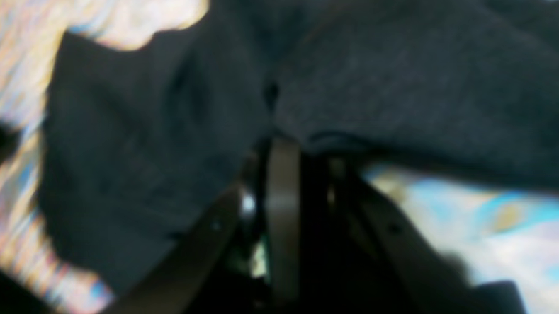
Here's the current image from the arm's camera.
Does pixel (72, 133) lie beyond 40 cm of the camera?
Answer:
no
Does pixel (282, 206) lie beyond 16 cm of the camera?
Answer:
no
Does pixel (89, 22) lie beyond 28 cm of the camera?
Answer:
yes
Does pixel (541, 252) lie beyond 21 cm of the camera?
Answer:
no
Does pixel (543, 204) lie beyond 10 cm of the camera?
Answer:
yes
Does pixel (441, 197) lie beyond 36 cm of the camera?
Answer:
no
